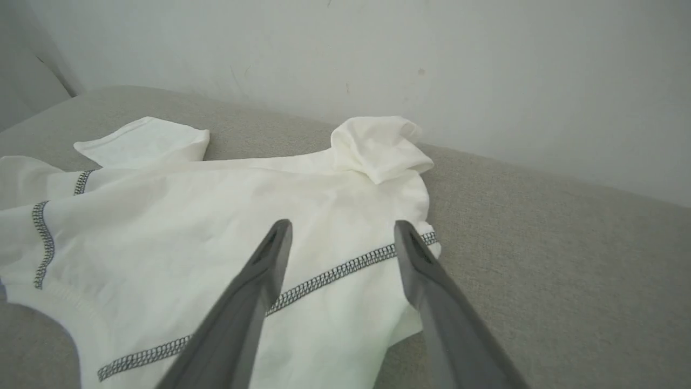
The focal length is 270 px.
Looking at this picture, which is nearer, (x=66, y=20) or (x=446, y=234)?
(x=446, y=234)

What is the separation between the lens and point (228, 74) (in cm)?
56.0

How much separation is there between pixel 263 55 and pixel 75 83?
81.4 centimetres

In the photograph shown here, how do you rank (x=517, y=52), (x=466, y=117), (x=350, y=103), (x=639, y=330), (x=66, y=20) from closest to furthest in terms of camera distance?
(x=639, y=330) < (x=517, y=52) < (x=466, y=117) < (x=350, y=103) < (x=66, y=20)

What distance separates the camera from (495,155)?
0.433 meters

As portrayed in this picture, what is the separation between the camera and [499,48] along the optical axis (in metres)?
0.346

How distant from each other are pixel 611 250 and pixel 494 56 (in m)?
0.280

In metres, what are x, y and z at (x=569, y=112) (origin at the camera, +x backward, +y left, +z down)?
(-0.356, -0.305, -0.139)

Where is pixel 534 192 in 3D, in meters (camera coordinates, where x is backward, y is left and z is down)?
(-0.273, -0.194, -0.023)

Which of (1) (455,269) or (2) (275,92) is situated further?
(2) (275,92)

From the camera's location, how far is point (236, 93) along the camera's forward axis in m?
0.582

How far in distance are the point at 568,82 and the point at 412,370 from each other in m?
0.404

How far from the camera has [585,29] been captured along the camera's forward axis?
0.977 ft

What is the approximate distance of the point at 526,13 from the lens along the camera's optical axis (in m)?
0.312

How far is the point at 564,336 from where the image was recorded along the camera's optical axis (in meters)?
0.167

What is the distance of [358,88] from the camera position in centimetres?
46.1

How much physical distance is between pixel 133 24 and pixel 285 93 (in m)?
0.409

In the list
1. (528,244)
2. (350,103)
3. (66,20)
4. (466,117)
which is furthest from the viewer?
(66,20)

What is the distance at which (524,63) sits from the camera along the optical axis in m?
0.344

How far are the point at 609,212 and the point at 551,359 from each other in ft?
0.590

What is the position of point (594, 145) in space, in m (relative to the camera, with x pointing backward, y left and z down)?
(-0.367, -0.351, -0.097)

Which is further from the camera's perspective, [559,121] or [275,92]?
[275,92]

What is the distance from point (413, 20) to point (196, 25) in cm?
42.7
